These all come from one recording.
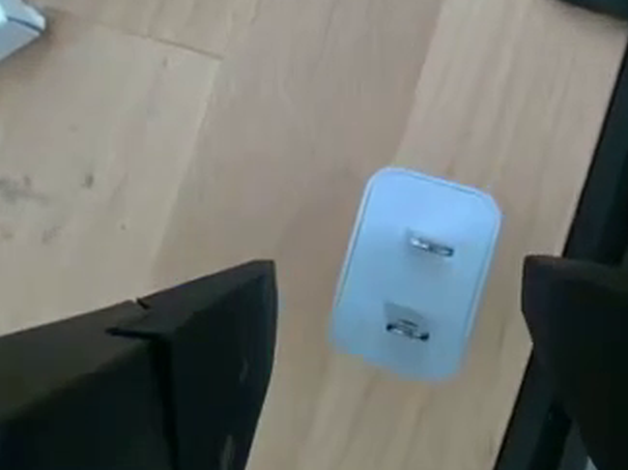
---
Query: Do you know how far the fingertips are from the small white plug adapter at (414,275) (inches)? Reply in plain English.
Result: I estimate 0.2 inches.
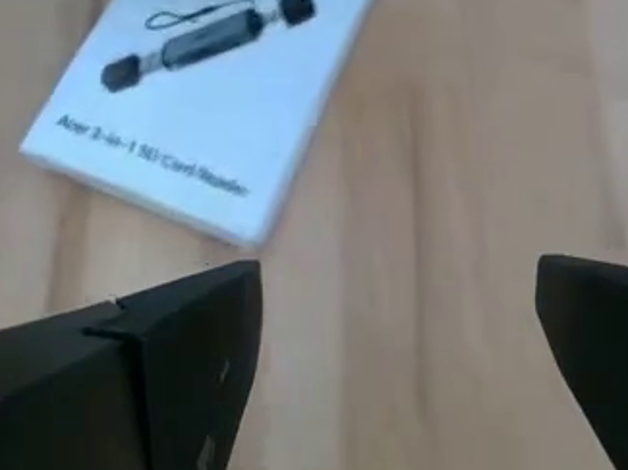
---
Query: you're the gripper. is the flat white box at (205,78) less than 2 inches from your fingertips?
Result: nope
